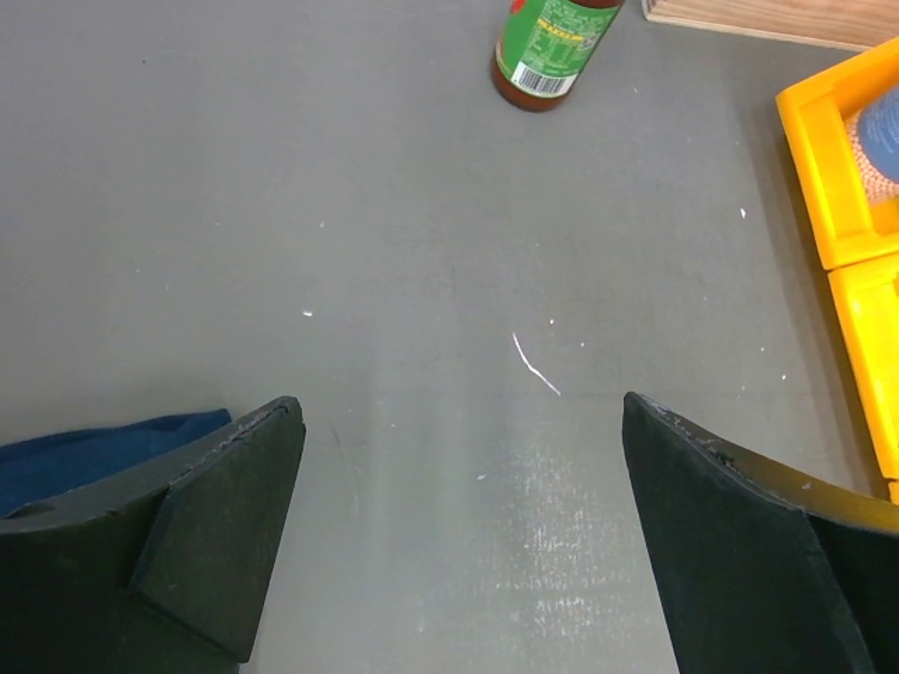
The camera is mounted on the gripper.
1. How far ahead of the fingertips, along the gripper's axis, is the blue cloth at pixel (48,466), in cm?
1.7 centimeters
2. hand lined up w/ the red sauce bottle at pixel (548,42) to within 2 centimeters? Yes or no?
no
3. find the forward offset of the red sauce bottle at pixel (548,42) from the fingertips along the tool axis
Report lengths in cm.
22.3 centimeters
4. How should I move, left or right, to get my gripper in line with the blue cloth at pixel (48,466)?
left
